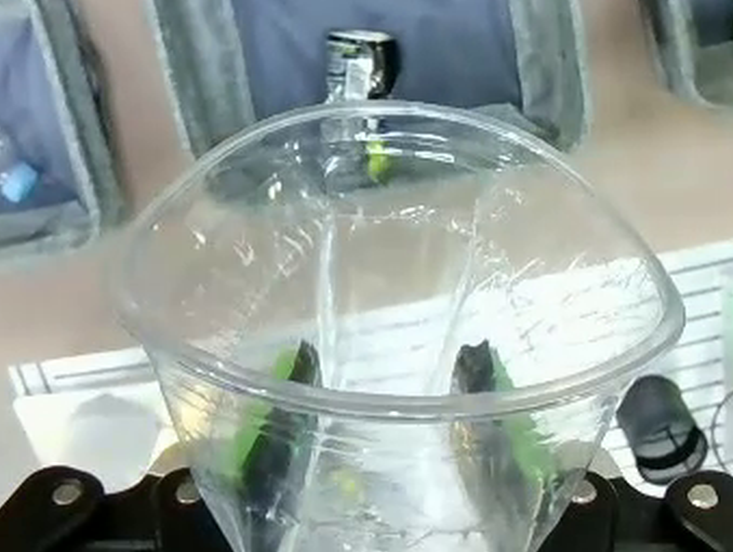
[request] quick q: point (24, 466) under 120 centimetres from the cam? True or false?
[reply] False
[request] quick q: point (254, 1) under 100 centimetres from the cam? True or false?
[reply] True
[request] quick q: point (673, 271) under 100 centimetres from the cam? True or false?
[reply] True
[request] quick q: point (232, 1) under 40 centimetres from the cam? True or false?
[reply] False
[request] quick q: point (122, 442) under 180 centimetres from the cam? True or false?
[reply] True
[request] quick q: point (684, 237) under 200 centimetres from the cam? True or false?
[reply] True
